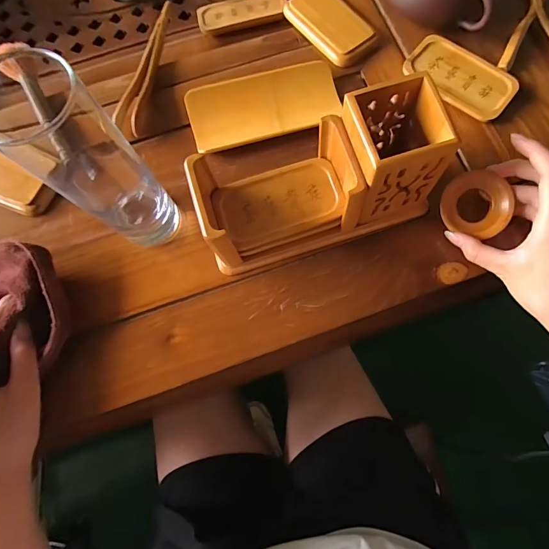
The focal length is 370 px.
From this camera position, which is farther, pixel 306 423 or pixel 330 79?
pixel 306 423

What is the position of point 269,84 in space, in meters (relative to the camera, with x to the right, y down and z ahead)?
(-0.002, -0.195, 0.379)

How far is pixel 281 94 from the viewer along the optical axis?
375mm

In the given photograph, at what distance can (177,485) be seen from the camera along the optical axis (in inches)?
20.16

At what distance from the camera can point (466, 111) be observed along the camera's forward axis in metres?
0.348

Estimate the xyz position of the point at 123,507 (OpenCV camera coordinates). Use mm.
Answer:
(-461, 726, 1223)

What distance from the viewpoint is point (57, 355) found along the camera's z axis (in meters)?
0.327

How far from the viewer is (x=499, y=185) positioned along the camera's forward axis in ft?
0.991

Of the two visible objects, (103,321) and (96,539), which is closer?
(103,321)

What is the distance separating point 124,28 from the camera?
485 mm

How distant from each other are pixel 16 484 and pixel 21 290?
5.73 inches

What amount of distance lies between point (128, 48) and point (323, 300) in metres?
0.405

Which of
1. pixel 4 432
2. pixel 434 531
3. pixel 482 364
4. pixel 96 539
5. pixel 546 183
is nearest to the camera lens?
pixel 546 183

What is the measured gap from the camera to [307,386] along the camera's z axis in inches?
22.40

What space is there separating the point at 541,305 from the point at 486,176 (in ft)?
0.380

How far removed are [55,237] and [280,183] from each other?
0.212 meters

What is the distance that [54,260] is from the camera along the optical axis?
13.57 inches

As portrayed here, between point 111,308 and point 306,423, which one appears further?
point 306,423

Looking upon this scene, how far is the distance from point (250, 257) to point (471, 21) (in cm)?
33.1

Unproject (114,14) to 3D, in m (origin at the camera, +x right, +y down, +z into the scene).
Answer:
(-0.201, -0.336, 0.496)

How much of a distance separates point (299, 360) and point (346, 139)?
0.373m

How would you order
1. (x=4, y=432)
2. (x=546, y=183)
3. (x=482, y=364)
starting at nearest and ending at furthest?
(x=546, y=183)
(x=4, y=432)
(x=482, y=364)

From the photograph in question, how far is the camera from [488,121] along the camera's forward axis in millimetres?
350
